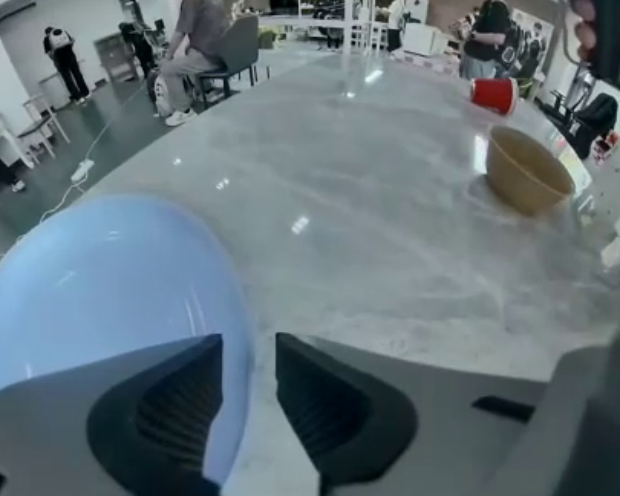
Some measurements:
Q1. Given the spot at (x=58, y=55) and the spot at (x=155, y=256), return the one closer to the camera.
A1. the spot at (x=155, y=256)

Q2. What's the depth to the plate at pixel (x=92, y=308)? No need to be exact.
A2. around 13 centimeters

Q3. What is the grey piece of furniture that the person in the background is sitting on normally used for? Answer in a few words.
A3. Sitting on

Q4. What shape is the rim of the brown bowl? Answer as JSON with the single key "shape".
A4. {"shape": "round"}

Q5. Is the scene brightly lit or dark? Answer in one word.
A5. Bright

